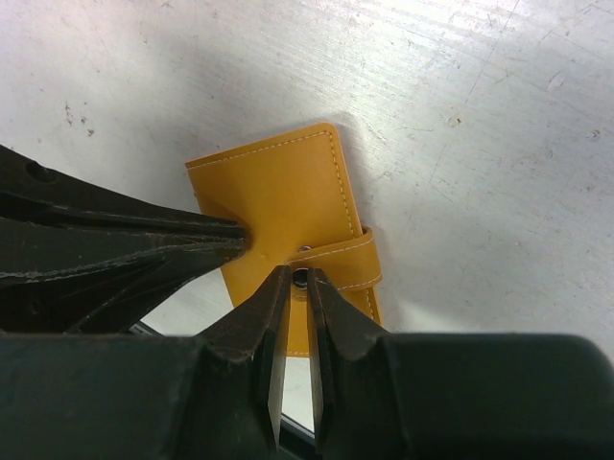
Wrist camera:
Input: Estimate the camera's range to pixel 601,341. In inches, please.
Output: 5.6in.
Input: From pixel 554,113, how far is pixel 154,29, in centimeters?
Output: 16.4cm.
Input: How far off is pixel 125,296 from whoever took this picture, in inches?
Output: 6.0in.
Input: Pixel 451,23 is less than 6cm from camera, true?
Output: No.
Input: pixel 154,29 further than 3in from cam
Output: Yes.
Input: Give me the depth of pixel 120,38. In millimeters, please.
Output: 177mm.
